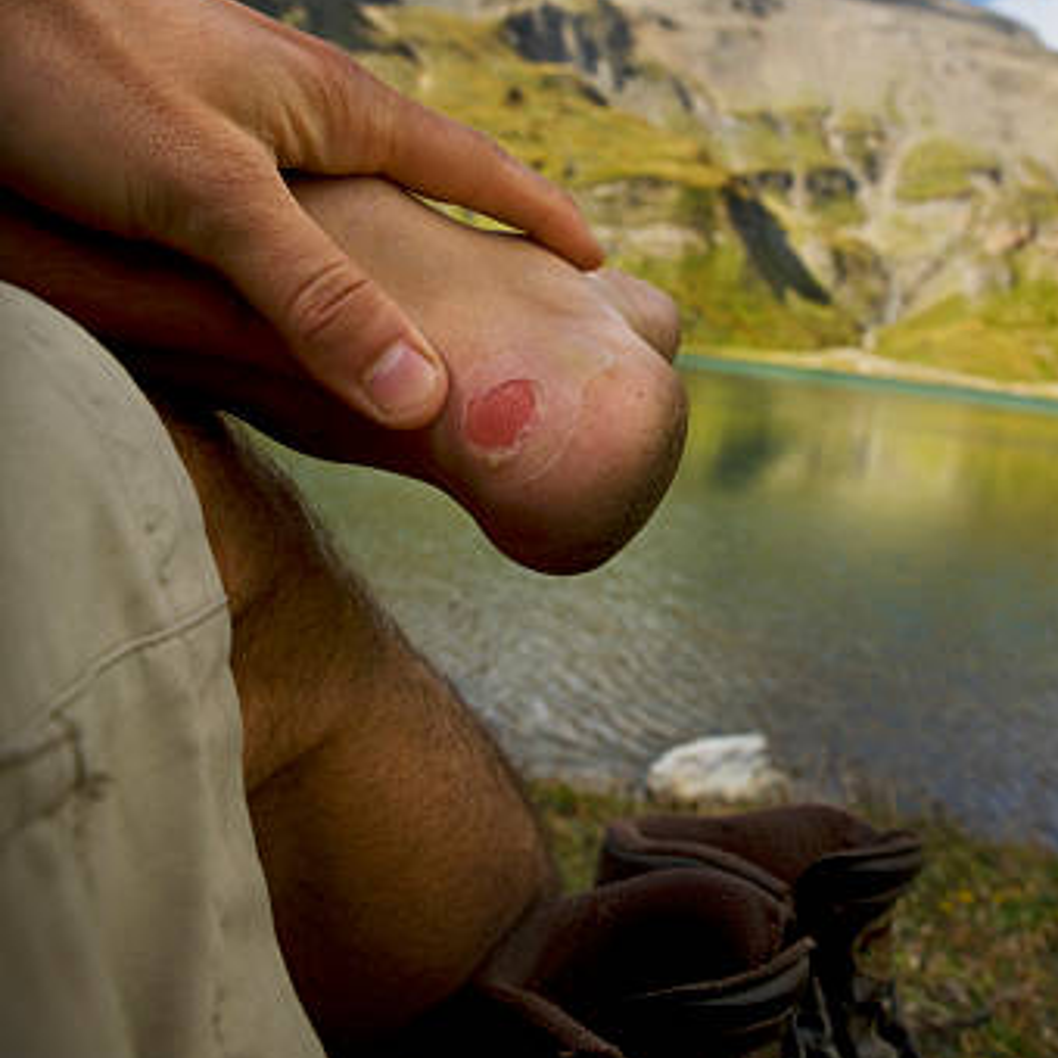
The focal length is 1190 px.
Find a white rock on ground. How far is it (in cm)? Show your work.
Pixel: (717, 773)
Endpoints: (645, 776), (782, 773)
Size in pixels = √((782 − 645)² + (776 − 773)²) = 137 px
True size ≈ 17.7 cm
Depth = focal length × true size / size in pixels = 1190 × 17.7 / 137 = 153.7 cm
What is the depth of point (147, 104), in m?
0.311
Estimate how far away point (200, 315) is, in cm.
32.9
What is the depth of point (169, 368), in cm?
33.5
